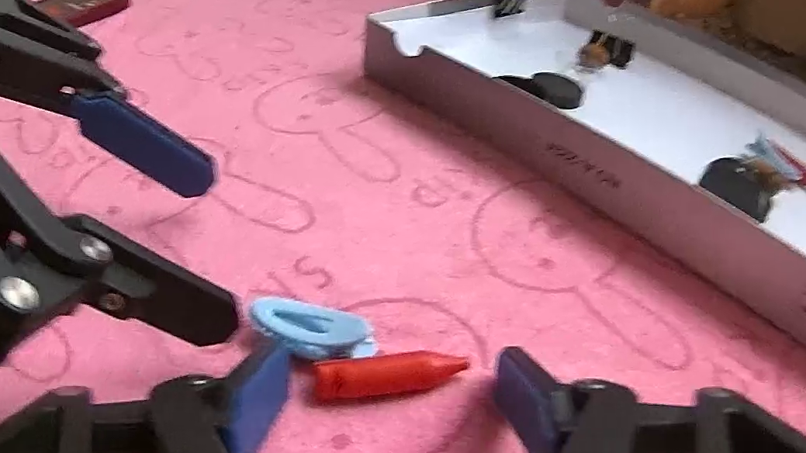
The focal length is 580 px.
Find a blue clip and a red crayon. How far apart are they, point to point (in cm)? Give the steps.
Blue clip: at (312, 331), depth ≈ 17.2 cm
Red crayon: at (415, 370), depth ≈ 16.4 cm
Difference across the image ≈ 3.3 cm
Depth difference = 17.2 − 16.4 = 0.8 cm
Straight-line distance = √(difference across the image² + depth difference²) = √(3.3² + 0.8²) = 3.4 cm
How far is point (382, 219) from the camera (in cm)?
23.0
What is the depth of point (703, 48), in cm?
37.8
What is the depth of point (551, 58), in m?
0.376
